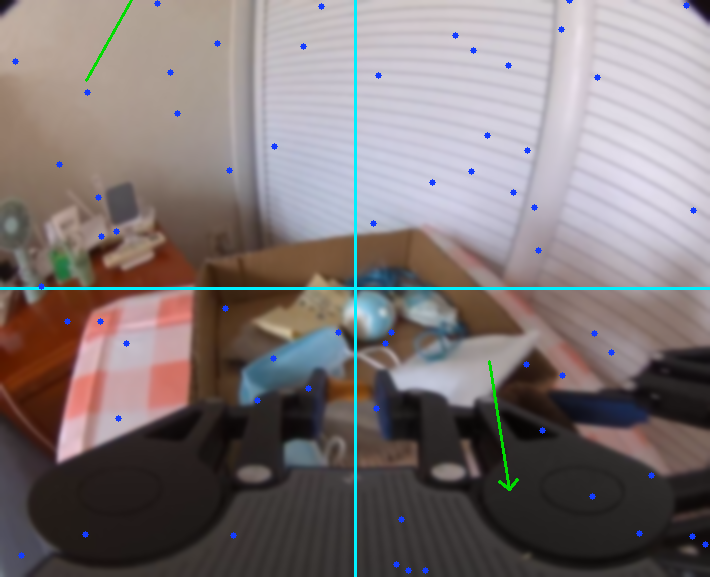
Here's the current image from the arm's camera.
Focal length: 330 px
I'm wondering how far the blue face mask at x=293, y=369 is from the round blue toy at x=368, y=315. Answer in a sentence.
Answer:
The round blue toy at x=368, y=315 and the blue face mask at x=293, y=369 sit about 3.4 in from each other.
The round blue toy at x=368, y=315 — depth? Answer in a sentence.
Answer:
The camera sees the round blue toy at x=368, y=315 at a depth of 11.5 in.
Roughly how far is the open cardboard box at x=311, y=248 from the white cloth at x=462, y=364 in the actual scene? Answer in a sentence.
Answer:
Taking depth into account, the open cardboard box at x=311, y=248 and the white cloth at x=462, y=364 are 8.2 in apart.
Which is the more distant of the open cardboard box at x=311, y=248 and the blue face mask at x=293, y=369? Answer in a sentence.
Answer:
Between the open cardboard box at x=311, y=248 and the blue face mask at x=293, y=369, the object deeper in the scene is the open cardboard box.
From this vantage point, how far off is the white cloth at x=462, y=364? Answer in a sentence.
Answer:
Seen from the camera, the white cloth at x=462, y=364 lies at a depth of 8.7 in.
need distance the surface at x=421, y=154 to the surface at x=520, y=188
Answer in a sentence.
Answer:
The surface at x=520, y=188 lies at a distance from the surface at x=421, y=154 of about 7.0 in.
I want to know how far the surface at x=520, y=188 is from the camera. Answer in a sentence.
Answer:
The camera is separated from the surface at x=520, y=188 by 16.1 in.
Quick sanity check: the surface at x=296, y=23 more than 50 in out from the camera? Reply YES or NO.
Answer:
NO
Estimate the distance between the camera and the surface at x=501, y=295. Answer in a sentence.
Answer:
In this image, the depth of the surface at x=501, y=295 is roughly 16.1 in.
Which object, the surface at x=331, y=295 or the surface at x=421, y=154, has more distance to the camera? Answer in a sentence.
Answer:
As for the surface at x=331, y=295 and the surface at x=421, y=154, the farther away is the surface at x=421, y=154.
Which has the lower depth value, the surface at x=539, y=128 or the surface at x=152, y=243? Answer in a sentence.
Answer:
Comparing the surface at x=539, y=128 with the surface at x=152, y=243, the nearer to the camera is the surface at x=539, y=128.
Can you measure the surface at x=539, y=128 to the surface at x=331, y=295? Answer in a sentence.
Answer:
Between the surface at x=539, y=128 and the surface at x=331, y=295, the distance is 14.0 in.
